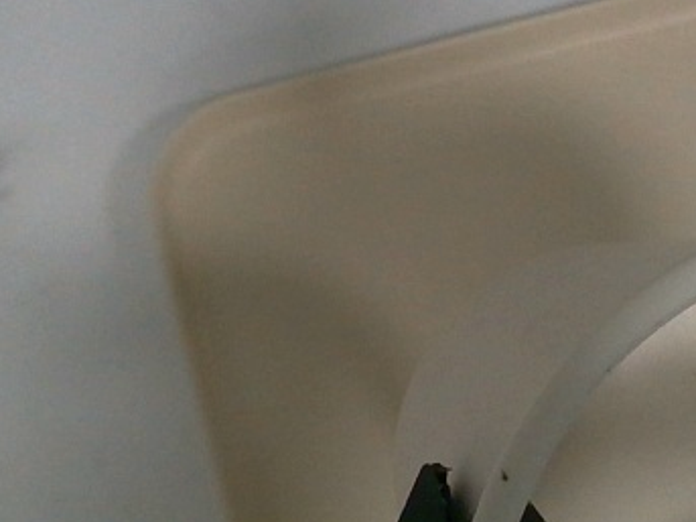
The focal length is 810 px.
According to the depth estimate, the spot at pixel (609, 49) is 10.8 inches from the camera.
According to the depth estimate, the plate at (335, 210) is 10.0 inches from the camera.
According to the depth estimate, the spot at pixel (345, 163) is 10.2 inches from the camera.
